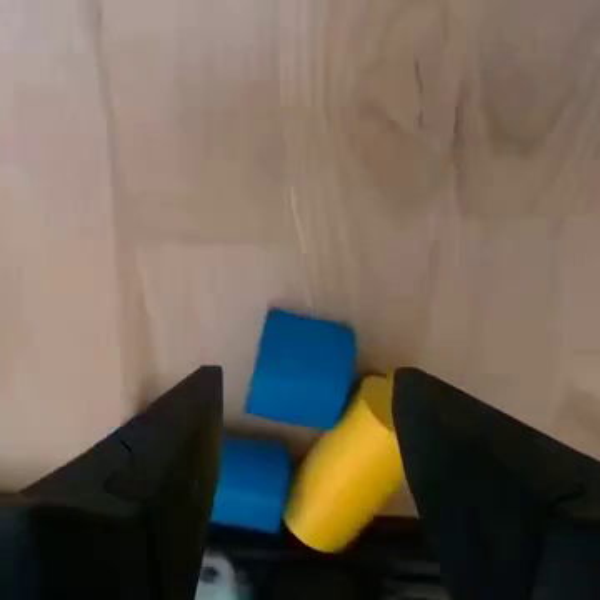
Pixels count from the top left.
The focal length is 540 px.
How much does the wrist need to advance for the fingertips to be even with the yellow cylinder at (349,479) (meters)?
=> around 0.051 m
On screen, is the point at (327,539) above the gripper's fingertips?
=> no
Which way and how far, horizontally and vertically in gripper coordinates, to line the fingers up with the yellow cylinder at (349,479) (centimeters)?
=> 2.0 cm right and 5.9 cm down
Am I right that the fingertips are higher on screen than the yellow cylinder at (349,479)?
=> yes
